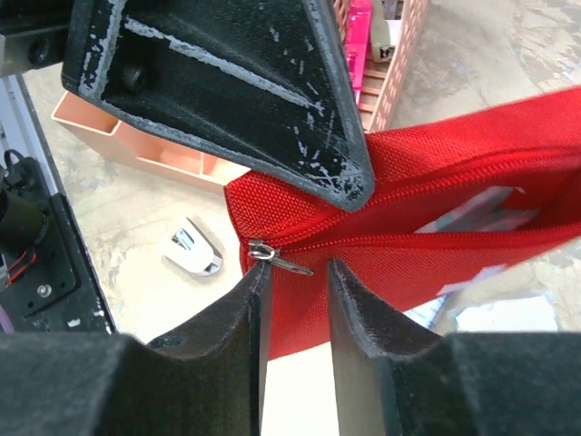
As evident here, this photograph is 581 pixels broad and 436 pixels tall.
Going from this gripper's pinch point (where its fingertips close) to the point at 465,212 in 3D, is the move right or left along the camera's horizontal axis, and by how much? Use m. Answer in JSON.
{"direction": "right", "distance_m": 0.063}

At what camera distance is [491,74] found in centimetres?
43.6

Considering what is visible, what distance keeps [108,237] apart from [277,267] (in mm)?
383

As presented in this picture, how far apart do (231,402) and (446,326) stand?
33.2 centimetres

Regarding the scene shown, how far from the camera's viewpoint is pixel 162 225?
1.477ft

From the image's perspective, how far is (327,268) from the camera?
0.136 metres

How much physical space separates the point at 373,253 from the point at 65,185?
0.474 meters

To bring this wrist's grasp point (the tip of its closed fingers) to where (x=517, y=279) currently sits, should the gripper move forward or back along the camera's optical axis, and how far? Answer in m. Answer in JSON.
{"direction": "forward", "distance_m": 0.207}

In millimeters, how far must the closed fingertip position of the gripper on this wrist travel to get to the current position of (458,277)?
64

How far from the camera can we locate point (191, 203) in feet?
1.486

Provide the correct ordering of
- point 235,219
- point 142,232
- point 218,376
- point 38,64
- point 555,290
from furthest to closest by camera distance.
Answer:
1. point 142,232
2. point 555,290
3. point 235,219
4. point 38,64
5. point 218,376

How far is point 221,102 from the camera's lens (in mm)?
108

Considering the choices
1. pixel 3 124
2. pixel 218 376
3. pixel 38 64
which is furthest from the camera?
pixel 3 124

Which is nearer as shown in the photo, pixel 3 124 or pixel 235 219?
pixel 235 219

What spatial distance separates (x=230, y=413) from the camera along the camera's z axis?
6.5cm

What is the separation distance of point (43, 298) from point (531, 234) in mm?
469

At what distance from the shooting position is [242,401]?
0.077m

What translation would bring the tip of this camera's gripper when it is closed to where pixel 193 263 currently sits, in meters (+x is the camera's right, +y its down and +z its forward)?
(-0.100, 0.028, 0.248)

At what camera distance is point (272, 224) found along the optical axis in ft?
0.410

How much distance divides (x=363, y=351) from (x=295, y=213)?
67mm

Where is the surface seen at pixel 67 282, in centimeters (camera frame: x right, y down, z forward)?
(-24.2, 7.1, 43.2)

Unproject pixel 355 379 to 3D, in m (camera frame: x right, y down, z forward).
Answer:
(0.012, 0.029, 0.070)

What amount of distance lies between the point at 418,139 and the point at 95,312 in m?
0.412

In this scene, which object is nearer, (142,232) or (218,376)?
(218,376)

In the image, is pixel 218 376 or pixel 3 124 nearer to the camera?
pixel 218 376

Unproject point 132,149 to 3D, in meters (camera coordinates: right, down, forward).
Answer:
(-0.169, -0.073, 0.428)

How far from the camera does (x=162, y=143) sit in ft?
1.495
